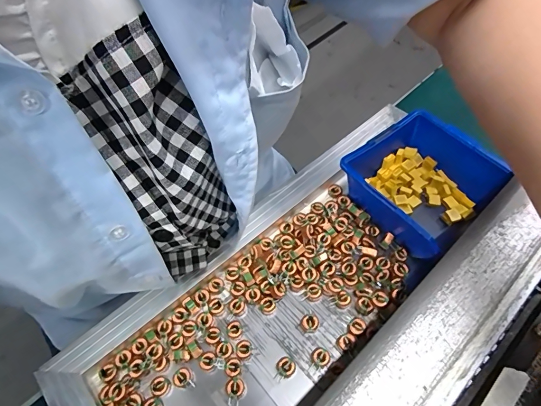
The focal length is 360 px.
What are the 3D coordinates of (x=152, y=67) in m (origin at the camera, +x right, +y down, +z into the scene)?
(-0.054, -0.061, 0.163)

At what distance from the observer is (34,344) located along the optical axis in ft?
3.399

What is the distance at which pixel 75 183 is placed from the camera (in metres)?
0.181

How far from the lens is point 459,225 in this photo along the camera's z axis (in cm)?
36.6

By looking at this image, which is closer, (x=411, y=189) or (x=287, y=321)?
(x=287, y=321)

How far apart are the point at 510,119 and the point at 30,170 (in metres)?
0.246

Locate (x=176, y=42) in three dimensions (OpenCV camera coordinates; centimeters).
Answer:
(-4.2, -7.1, 15.9)

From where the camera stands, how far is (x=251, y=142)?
0.212m

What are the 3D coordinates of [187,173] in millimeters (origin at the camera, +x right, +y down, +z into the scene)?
(-47, -16, 202)

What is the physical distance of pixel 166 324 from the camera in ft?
1.071

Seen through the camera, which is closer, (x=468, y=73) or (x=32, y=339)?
(x=468, y=73)

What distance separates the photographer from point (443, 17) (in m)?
0.226

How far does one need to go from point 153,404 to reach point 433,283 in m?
0.238

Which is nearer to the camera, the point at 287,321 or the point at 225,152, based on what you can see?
the point at 225,152

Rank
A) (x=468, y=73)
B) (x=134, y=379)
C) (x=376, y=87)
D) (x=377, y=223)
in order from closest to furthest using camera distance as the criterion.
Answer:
(x=468, y=73) < (x=134, y=379) < (x=377, y=223) < (x=376, y=87)

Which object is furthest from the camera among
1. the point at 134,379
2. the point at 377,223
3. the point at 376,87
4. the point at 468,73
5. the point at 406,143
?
the point at 376,87

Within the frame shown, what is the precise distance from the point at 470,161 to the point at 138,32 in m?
0.329

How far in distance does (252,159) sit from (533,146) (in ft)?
0.490

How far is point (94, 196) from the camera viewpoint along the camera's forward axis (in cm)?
18.9

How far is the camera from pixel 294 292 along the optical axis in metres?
0.343

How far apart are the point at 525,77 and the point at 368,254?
20.2 cm

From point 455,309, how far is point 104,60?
0.228 metres

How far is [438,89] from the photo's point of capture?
0.507m
